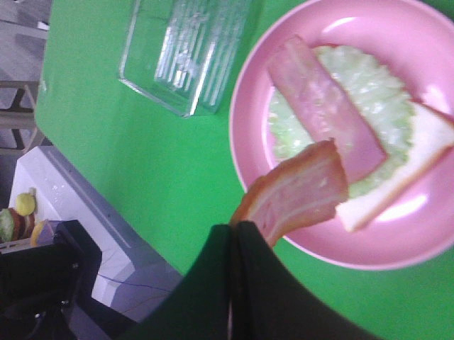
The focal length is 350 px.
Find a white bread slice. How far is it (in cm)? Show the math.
Pixel: (433, 138)
Opposite edges: (356, 230), (439, 114)
Apparent span = √((439 - 356)² + (230 - 114)²) = 143 px
Real span ≈ 10.3 cm
Distance from the camera = focal length × real span / apparent span = 350 × 10.3 / 143 = 25.2 cm
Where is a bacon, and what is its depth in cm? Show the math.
Pixel: (322, 105)
Opposite edges: (278, 48), (371, 171)
Apparent span = √((371 - 278)² + (171 - 48)²) = 154 px
Real span ≈ 12.7 cm
Distance from the camera = focal length × real span / apparent span = 350 × 12.7 / 154 = 28.9 cm
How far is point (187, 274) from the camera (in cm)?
8.5
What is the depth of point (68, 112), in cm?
60.9
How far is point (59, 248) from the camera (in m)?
0.531
